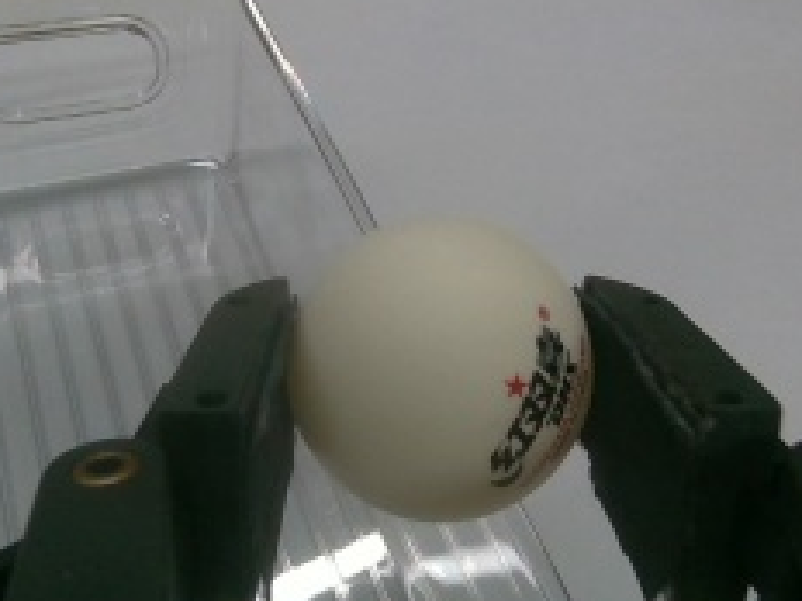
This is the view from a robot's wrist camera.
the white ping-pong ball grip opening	33 millimetres
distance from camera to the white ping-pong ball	71 millimetres
